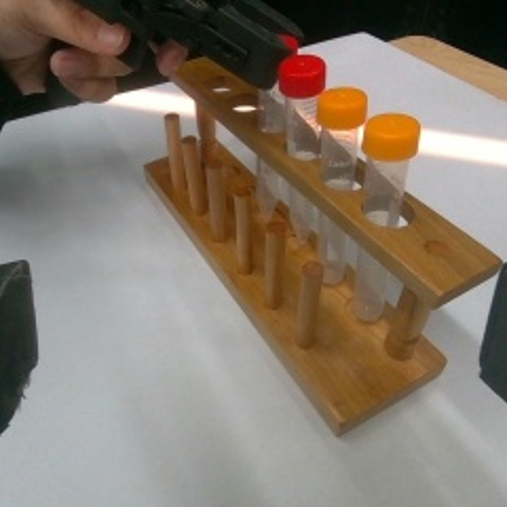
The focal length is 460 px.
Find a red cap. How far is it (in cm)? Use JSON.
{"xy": [303, 68], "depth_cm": 19.9}
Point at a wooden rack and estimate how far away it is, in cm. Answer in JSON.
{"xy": [358, 364], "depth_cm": 22.8}
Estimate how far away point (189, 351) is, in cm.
25.6
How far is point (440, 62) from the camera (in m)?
0.54
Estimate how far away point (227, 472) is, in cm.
21.0
